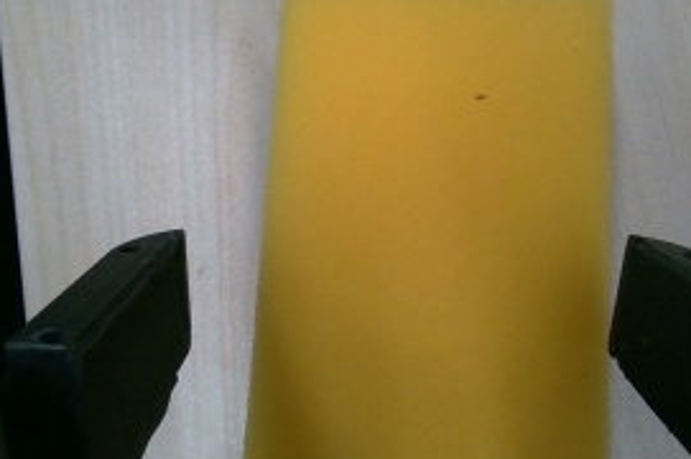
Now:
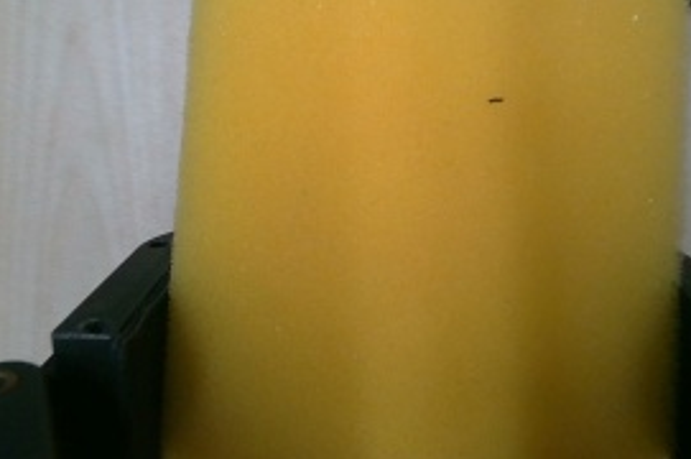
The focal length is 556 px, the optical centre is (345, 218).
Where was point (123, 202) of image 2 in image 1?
hidden
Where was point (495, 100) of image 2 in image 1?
moved
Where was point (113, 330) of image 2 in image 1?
on the gripper
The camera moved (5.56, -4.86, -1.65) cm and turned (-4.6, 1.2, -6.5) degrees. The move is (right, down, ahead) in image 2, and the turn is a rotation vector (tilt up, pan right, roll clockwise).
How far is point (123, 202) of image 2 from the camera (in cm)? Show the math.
In image 1: hidden, so can't triangulate
Depth by eye ≈ 16.4 cm
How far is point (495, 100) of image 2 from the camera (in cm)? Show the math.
In image 1: it moved, so can't triangulate
Depth by eye ≈ 6.3 cm
